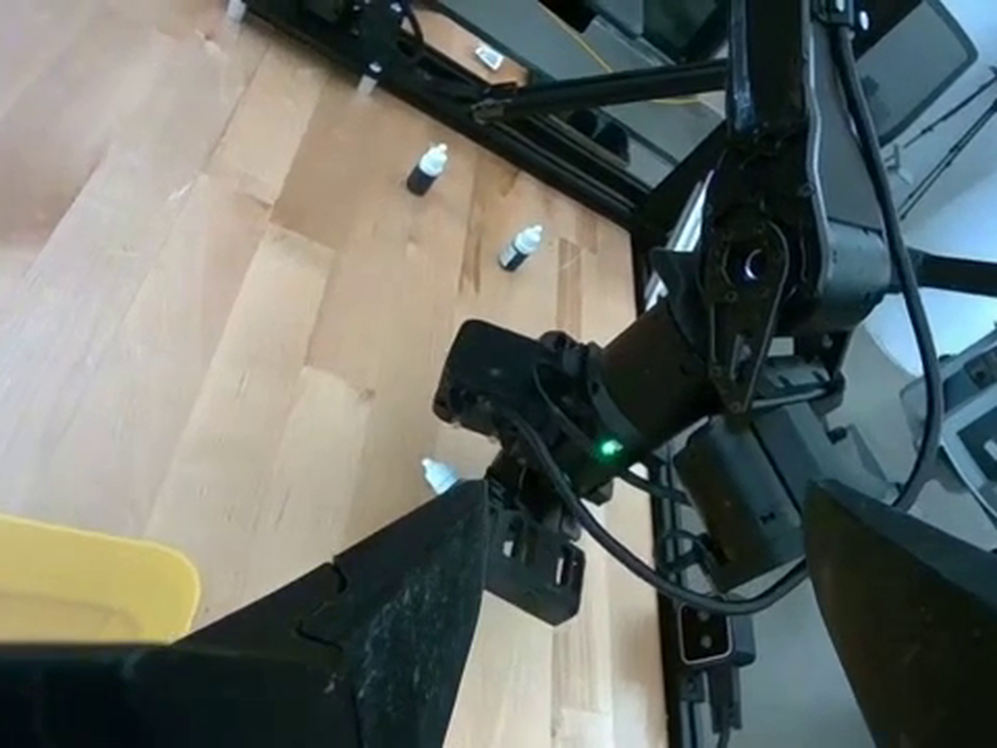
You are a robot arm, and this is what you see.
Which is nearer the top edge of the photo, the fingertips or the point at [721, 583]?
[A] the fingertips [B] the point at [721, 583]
[A]
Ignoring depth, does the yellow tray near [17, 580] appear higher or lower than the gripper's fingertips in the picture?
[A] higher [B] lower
[B]
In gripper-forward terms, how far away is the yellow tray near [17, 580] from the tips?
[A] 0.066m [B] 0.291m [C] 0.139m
[C]
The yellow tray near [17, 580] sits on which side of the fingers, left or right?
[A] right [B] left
[B]
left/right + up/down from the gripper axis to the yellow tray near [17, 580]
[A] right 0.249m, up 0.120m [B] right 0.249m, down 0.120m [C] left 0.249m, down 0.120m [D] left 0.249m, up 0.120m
[C]
